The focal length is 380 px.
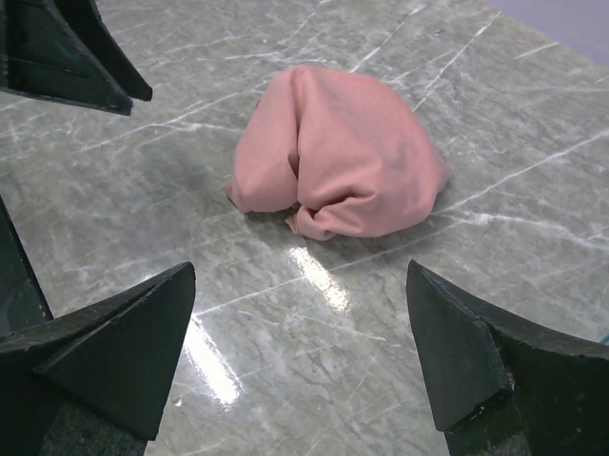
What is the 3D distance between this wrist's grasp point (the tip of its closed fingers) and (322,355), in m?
0.236

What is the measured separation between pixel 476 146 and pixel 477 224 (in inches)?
4.02

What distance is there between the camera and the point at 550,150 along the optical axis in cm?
42.3

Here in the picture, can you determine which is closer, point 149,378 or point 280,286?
point 149,378

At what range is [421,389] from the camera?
337mm

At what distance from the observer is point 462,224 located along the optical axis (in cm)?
39.9

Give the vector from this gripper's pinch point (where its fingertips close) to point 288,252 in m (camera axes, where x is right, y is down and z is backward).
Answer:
(-0.020, 0.010, -0.261)

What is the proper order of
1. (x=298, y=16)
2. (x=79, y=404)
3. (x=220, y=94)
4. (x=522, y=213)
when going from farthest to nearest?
1. (x=298, y=16)
2. (x=220, y=94)
3. (x=522, y=213)
4. (x=79, y=404)

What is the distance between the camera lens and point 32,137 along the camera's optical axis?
0.541 m

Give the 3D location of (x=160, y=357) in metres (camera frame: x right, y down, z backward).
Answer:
(-0.047, 0.041, -0.115)

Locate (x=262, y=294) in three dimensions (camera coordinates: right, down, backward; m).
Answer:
(-0.052, 0.072, -0.393)

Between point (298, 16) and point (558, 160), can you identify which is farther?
point (298, 16)

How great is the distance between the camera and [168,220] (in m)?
0.448

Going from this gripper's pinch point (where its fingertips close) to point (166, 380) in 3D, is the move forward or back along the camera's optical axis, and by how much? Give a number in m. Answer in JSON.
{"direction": "back", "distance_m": 0.028}

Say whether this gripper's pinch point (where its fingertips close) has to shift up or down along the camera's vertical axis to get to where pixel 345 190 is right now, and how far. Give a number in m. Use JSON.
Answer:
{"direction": "up", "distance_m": 0.050}

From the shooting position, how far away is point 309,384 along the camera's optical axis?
0.350 m

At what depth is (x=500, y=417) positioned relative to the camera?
0.244 ft

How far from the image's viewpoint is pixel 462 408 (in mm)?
92

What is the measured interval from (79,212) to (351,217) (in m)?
0.357

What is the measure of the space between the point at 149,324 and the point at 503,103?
0.488 metres

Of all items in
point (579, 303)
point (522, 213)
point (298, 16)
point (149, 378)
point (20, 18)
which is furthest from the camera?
point (298, 16)

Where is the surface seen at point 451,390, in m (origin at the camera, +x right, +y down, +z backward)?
(0.038, 0.044, -0.100)

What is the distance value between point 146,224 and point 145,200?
1.35 inches

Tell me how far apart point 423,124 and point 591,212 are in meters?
0.203

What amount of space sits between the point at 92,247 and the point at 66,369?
43.1 cm

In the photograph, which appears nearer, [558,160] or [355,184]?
[355,184]

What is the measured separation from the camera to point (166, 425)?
351 millimetres
